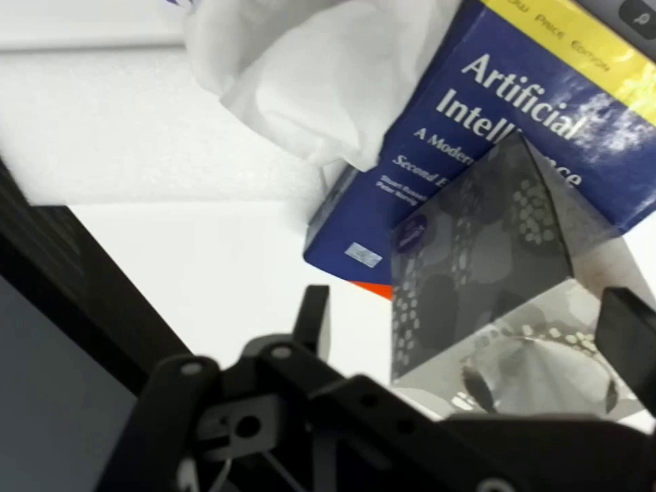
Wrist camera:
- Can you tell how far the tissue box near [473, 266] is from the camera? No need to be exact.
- 0.24 m from the camera.
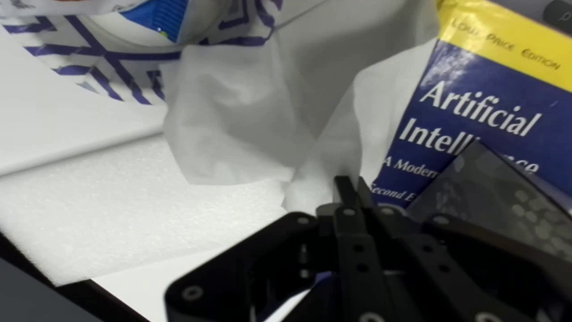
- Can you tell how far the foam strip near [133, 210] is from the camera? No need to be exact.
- 0.26 m from the camera.
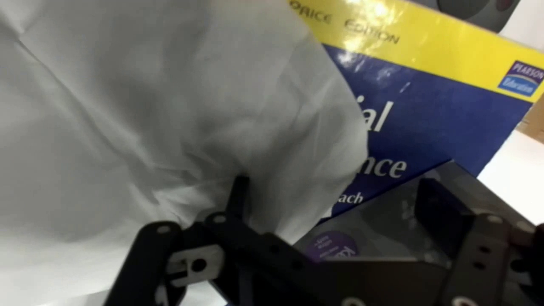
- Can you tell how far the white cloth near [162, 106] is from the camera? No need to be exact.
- 0.14 m from the camera.
